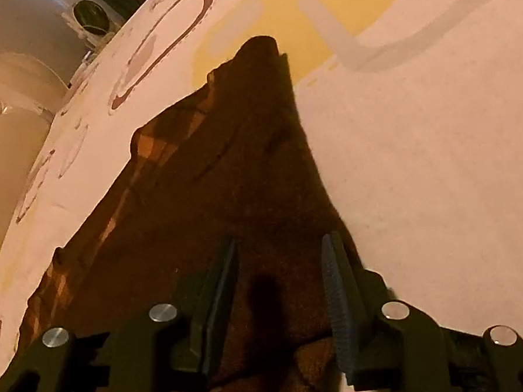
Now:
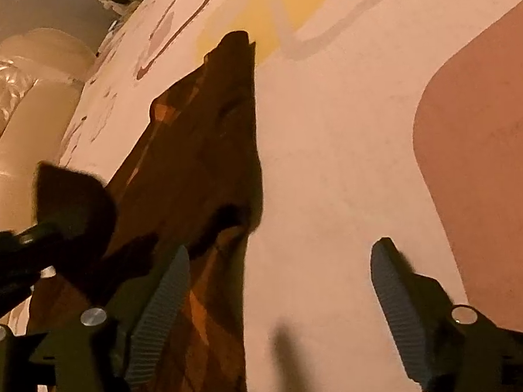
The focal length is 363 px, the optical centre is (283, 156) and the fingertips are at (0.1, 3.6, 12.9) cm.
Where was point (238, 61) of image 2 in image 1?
[275, 75]
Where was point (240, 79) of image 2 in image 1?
[283, 100]
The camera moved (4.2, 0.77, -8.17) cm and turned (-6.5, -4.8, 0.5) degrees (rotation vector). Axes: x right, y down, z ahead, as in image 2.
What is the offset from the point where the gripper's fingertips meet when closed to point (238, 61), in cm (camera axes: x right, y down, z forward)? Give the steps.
Match in image 1: (275, 75)
Lens distortion: small
Without the rotation = (275, 75) rotated by (6.5, 4.8, -0.5) degrees = (305, 30)
Disparity in x = 305 − 238 = 67 px
Pixels from centre = 305 − 283 = 22 px
Depth = (focal length × move right − pixels from centre × move ahead) ÷ disparity = (363 × 4.2 − 22 × (-8.17)) ÷ 67 = (1524.6 − (-179.74)) ÷ 67 = 1704.34 ÷ 67 = 25.4 cm
Right of the camera ≈ -3.2 cm
Down from the camera ≈ -6.8 cm
Offset = (right, down, depth) − fingertips = (-3.2, -6.8, 25.4) − (0.1, 3.6, 12.9) = (-3.3, -10.4, 12.5) cm
Between the fingers? no
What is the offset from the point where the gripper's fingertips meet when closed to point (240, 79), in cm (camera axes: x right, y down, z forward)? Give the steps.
Match in image 1: (283, 100)
Lens distortion: small
Without the rotation = (283, 100) rotated by (6.5, 4.8, -0.5) degrees = (313, 56)
Disparity in x = 313 − 240 = 73 px
Pixels from centre = 313 − 283 = 30 px
Depth = (focal length × move right − pixels from centre × move ahead) ÷ disparity = (363 × 4.2 − 30 × (-8.17)) ÷ 73 = (1524.6 − (-245.1)) ÷ 73 = 1769.7 ÷ 73 = 24.2 cm
Right of the camera = (x − centre x) × depth ÷ focal length = (240 − 283) × 24.2 ÷ 363 = -2.9 cm
Down from the camera = (y − centre y) × depth ÷ focal length = (79 − 156) × 24.2 ÷ 363 = -5.1 cm
Offset = (right, down, depth) − fingertips = (-2.9, -5.1, 24.2) − (0.1, 3.6, 12.9) = (-3.0, -8.7, 11.3) cm
Between the fingers? no
